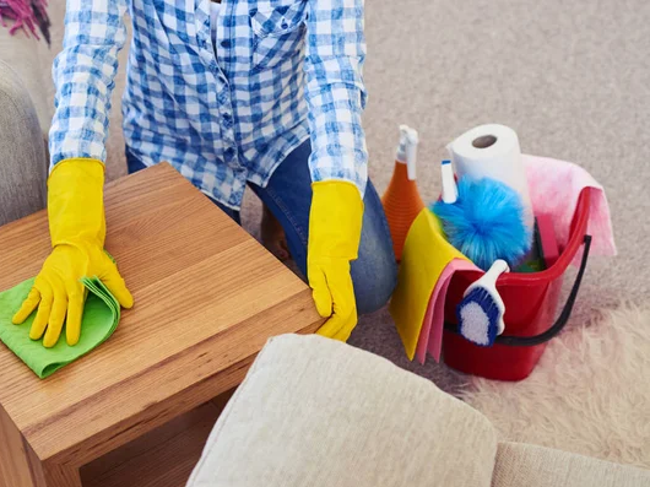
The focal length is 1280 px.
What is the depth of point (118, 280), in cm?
178.8
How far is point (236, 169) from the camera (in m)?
2.20
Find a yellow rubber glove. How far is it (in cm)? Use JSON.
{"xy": [72, 252], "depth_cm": 179.3}
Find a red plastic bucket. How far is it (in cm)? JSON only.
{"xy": [519, 312], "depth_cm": 207.6}
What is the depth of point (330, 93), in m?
1.95
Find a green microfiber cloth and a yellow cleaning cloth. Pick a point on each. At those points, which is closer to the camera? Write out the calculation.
Green microfiber cloth: pixel (61, 351), depth: about 171.4 cm
Yellow cleaning cloth: pixel (420, 276), depth: about 210.8 cm
Depths: 171.4 < 210.8
Closer to the camera: green microfiber cloth
